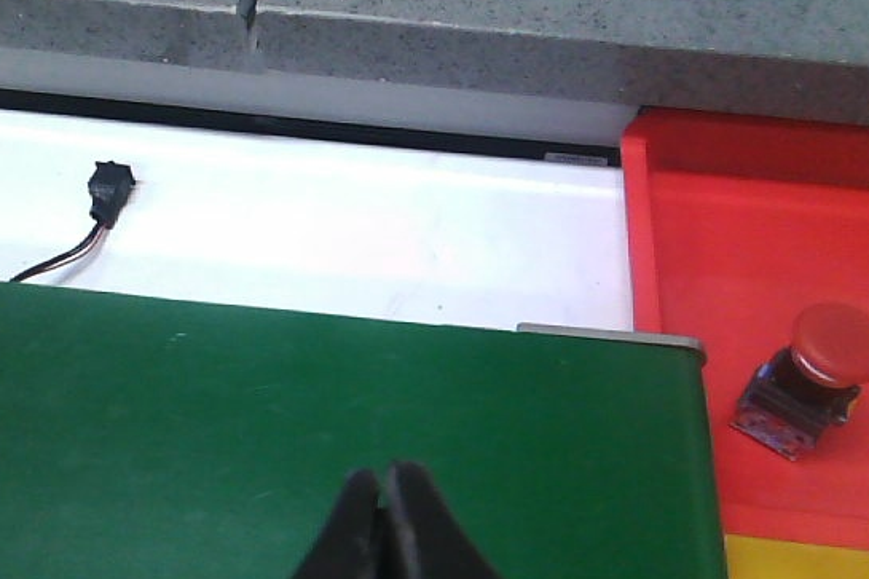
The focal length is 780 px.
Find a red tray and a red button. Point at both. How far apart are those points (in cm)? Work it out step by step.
Red tray: pixel (759, 217), depth ≈ 46.2 cm
Red button: pixel (841, 348), depth ≈ 32.2 cm
Gap across the image ≈ 7.9 cm
Depth gap = 46.2 - 32.2 = 14.0 cm
Distance = √(gap across the image² + depth gap²) = √(7.9² + 14.0²) = 16.1 cm
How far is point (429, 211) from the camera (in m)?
0.464
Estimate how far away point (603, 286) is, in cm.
43.3
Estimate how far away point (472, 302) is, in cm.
42.6
